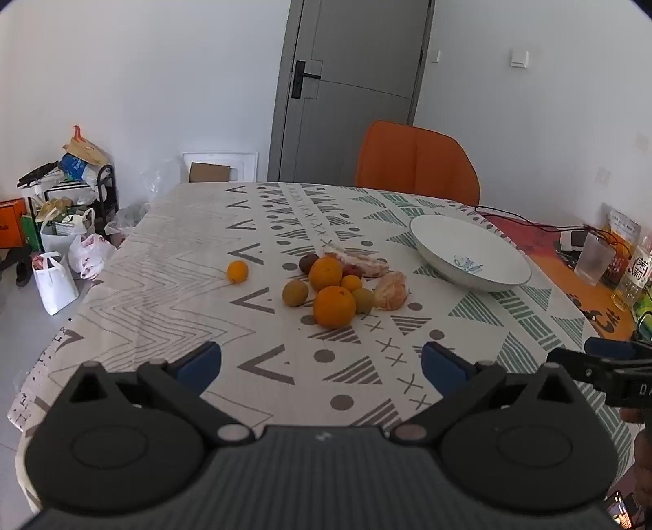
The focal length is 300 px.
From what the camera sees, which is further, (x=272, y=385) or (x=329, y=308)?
(x=329, y=308)

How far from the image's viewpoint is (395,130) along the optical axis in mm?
894

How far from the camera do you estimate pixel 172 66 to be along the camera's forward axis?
126.2 cm

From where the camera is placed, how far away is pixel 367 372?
246 millimetres

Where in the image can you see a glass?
(592, 261)

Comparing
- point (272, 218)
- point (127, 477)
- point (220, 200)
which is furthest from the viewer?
point (220, 200)

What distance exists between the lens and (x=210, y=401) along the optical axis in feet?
0.644

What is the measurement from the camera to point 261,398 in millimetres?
209

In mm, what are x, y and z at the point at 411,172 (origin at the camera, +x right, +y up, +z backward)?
(301, 336, -953)

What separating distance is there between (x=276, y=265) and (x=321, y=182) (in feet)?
5.277

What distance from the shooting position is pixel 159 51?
3.882 ft

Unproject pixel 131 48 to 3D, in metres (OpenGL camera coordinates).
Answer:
(-1.091, 1.276, -1.107)

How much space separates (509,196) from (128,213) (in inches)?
74.89

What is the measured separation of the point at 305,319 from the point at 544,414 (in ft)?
0.813

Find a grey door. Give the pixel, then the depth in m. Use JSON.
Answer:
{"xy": [345, 89], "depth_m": 1.573}

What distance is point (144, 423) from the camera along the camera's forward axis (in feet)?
0.178

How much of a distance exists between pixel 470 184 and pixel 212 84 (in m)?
1.437

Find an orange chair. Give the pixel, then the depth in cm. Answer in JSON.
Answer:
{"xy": [414, 163], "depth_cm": 95.1}

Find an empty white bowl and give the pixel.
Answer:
(508,282)

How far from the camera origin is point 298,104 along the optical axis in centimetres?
157.4

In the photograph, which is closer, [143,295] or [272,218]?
[143,295]
